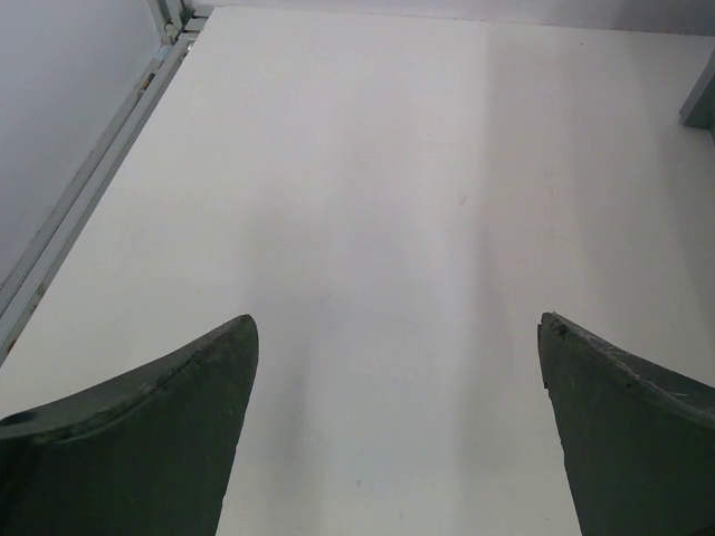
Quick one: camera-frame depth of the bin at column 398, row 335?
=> 260 millimeters
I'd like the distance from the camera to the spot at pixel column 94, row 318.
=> 274 millimeters
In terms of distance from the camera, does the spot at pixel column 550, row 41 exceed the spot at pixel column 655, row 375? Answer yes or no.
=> Yes
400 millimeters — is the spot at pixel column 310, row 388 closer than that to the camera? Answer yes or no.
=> Yes
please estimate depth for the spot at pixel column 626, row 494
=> 89 millimeters
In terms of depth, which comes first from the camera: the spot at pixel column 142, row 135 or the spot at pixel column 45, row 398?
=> The spot at pixel column 45, row 398
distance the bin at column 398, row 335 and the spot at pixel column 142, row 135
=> 248 millimeters
